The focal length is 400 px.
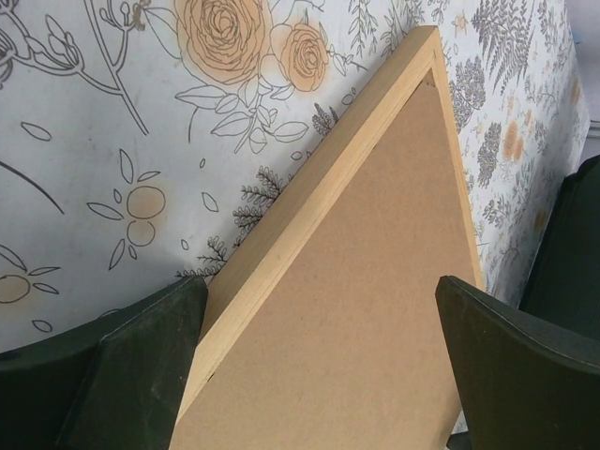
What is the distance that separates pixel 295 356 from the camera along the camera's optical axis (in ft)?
0.647

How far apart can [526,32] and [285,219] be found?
34.2 centimetres

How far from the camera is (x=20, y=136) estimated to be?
0.104 metres

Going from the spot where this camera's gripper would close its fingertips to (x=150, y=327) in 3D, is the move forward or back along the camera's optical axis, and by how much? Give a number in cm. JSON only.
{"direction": "back", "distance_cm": 4.5}

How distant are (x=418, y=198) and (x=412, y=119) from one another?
0.051m

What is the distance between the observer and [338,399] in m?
0.238

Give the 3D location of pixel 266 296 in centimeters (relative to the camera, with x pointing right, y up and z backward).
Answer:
(-1.3, -2.9, -16.5)

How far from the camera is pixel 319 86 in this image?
0.177 meters

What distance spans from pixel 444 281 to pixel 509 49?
0.966 feet

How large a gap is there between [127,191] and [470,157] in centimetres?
28.5

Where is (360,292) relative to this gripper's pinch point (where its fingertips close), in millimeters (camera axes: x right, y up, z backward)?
(26, -18, -77)

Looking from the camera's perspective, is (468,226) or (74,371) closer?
(74,371)

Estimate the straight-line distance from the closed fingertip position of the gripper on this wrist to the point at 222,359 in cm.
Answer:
5.3

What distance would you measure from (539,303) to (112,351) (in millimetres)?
678

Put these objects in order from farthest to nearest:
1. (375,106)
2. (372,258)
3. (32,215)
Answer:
(372,258), (375,106), (32,215)

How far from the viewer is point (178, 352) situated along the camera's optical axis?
0.123m

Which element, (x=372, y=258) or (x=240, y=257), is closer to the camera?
(x=240, y=257)

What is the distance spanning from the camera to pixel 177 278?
0.148m

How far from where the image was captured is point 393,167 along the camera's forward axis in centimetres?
21.7

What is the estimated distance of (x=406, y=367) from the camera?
0.301 meters

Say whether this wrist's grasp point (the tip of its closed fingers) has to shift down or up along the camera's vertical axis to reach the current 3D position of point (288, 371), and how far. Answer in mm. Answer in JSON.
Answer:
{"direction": "down", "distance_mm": 51}

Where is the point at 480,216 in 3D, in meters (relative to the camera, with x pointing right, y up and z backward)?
(0.178, 0.009, -0.384)

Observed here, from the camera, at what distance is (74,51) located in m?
0.108

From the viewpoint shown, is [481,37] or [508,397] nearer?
[508,397]

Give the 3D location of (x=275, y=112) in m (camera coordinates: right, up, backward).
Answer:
(-0.010, 0.045, -0.163)

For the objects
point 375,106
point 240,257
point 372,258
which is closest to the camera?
point 240,257
